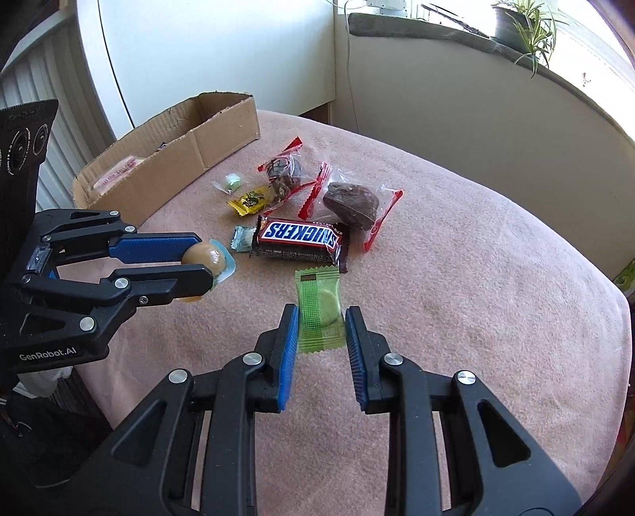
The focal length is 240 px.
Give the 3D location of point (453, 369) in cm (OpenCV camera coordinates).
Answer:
(8.9, 7.8, 12.9)

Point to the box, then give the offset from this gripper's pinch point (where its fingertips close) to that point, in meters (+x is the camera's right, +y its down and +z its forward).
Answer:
[174,158], offset (-0.156, -0.137, 0.090)

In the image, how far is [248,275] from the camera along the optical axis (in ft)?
0.599

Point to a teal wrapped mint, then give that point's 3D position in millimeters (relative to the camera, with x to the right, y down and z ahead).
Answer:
[242, 237], at (-64, -12, 201)

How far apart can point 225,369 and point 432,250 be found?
0.177 meters

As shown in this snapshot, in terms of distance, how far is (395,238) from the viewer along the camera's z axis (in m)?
0.197

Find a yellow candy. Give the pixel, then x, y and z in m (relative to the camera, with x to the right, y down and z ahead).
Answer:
(250, 200), at (-0.064, -0.048, 0.222)

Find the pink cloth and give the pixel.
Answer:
(476, 297)

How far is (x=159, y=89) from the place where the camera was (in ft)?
1.018

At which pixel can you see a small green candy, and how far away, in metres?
(233,182), 0.234 metres

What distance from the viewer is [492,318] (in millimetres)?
147

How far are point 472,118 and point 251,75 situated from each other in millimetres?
558

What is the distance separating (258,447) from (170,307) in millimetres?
121

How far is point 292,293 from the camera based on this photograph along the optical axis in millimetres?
173

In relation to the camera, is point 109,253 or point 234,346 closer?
point 109,253

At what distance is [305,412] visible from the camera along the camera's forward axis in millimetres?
122

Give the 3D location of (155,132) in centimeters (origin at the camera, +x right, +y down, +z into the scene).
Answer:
(-26.9, -19.6, 30.4)

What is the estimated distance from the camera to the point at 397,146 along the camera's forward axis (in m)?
0.683

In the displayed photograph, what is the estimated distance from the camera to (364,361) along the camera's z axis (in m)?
0.079

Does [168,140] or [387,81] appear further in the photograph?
[387,81]

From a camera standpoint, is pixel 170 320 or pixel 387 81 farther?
pixel 387 81

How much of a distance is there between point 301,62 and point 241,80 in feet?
0.673

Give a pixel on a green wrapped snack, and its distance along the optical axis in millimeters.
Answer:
[319,314], 121 millimeters
